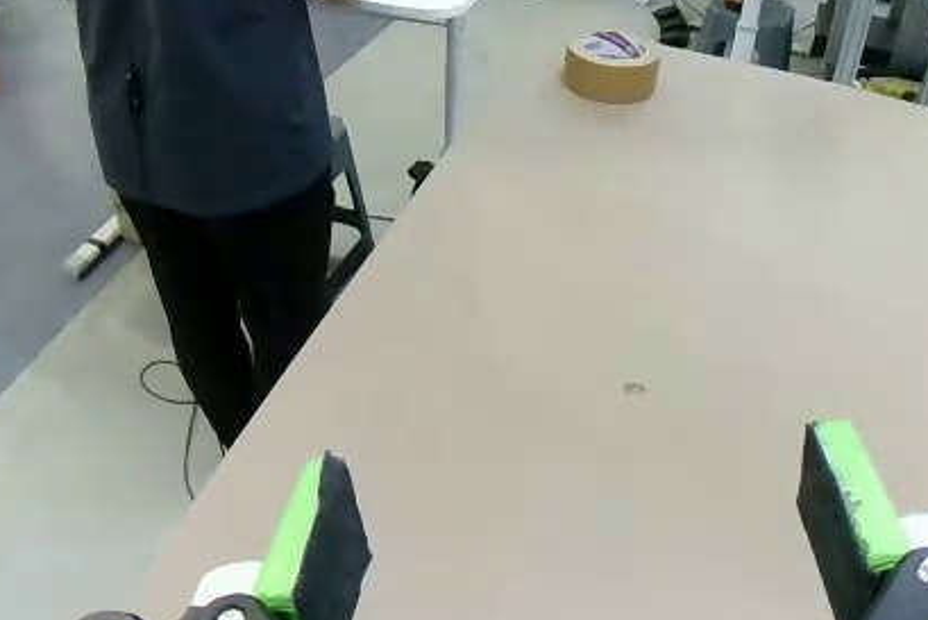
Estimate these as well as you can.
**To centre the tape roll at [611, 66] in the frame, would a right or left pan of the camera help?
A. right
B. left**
A

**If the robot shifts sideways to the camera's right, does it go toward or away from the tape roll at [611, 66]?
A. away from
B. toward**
B

